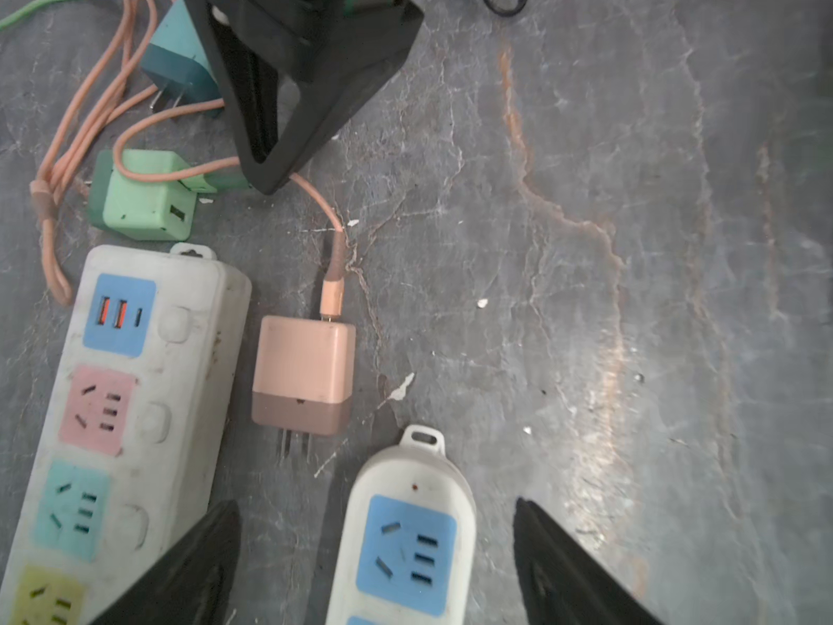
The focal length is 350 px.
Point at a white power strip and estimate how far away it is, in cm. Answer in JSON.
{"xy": [120, 481], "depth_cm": 15.6}
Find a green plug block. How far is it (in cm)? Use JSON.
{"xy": [141, 210], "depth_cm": 18.0}
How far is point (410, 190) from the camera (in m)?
0.185
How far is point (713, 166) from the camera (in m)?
0.162
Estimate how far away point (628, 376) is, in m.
0.156
